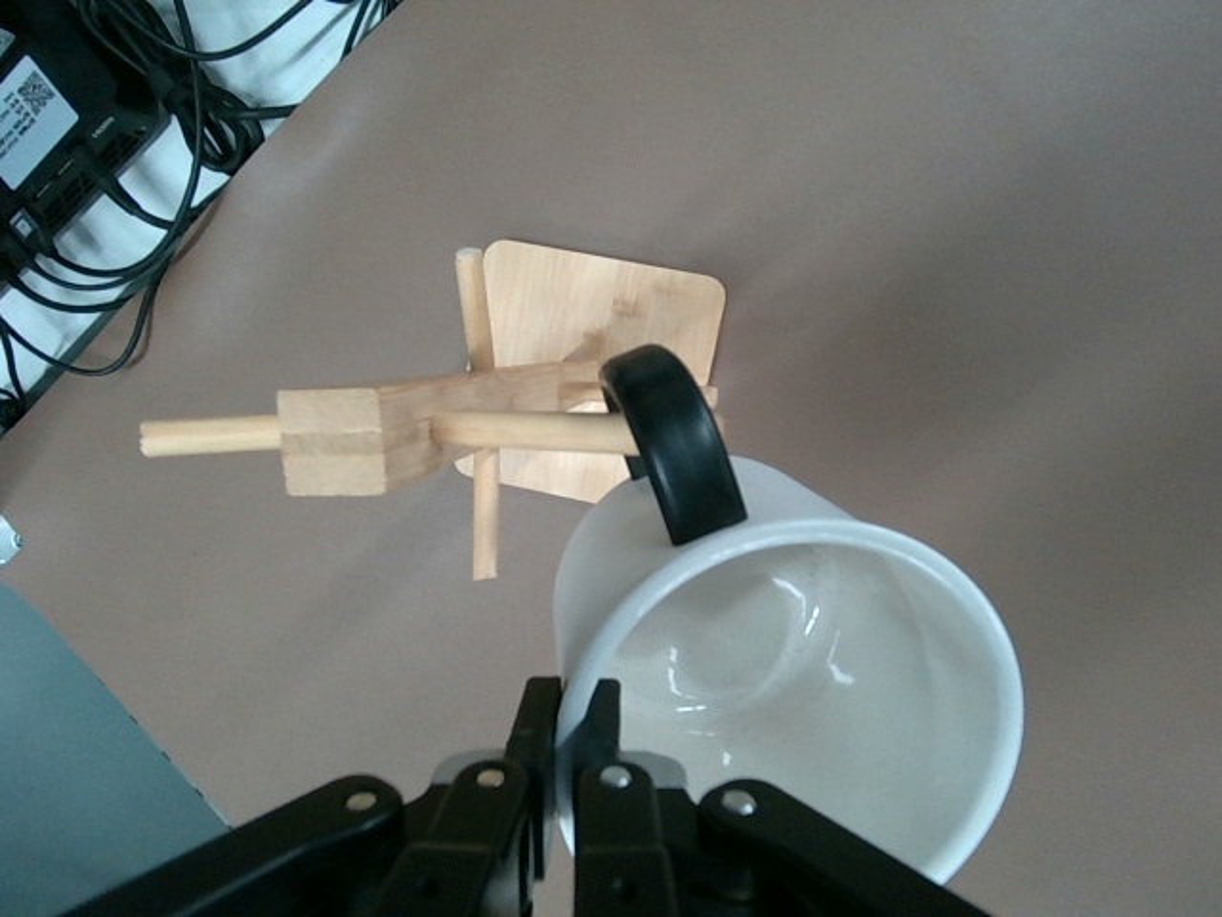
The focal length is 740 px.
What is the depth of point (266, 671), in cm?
57.2
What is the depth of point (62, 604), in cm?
58.8
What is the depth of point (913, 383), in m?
0.475
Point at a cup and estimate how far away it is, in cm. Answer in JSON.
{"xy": [799, 648], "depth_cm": 21.7}
